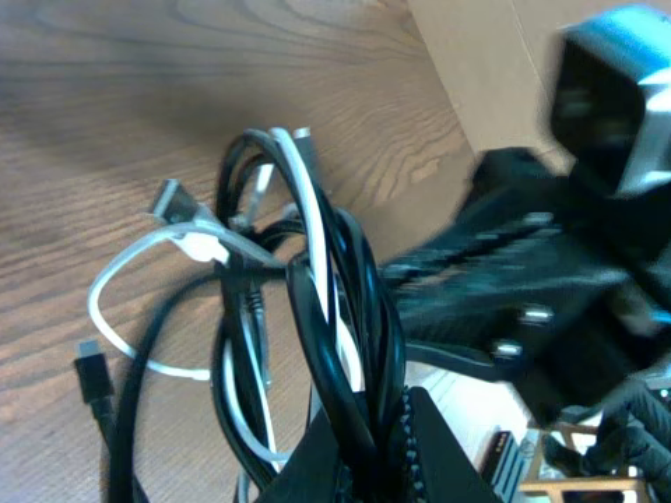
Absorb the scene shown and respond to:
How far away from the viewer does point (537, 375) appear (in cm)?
16.1

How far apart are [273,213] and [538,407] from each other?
1.125ft

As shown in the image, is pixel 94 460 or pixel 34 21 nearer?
pixel 94 460

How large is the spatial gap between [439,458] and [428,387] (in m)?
0.539

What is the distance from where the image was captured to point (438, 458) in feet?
0.208

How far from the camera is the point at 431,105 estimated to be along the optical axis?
0.808 meters

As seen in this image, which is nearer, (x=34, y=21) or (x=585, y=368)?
(x=585, y=368)

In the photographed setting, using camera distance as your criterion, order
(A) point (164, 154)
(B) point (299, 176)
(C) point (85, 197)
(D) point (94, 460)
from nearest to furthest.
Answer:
(B) point (299, 176)
(D) point (94, 460)
(C) point (85, 197)
(A) point (164, 154)

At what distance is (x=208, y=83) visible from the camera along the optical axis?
449mm

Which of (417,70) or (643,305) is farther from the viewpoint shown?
(417,70)

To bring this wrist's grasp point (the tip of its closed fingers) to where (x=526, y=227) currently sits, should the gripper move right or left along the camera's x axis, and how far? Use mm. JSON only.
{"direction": "right", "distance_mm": 57}

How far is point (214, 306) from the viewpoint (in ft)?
1.273

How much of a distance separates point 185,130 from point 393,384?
14.98 inches

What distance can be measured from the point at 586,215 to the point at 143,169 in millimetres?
332

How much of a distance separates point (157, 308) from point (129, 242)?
0.173 feet

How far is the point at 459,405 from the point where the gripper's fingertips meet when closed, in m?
0.569

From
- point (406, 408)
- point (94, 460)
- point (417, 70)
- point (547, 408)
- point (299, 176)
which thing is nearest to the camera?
point (406, 408)

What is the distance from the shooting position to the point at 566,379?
0.507 ft

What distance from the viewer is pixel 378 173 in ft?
2.035

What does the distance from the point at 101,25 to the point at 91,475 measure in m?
0.336

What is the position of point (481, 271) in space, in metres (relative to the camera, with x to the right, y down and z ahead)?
(0.047, 0.006, 0.141)

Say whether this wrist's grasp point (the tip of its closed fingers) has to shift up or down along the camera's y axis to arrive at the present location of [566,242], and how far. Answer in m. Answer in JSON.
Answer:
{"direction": "up", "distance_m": 0.037}

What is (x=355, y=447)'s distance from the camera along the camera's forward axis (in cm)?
7.6

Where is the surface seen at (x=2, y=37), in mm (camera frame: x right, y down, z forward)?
(-224, -145, 329)

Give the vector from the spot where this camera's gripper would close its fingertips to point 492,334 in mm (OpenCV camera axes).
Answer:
(47, -5, 60)

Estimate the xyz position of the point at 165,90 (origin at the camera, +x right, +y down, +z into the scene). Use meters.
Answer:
(-0.147, -0.141, 0.411)

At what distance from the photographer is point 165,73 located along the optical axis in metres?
0.417
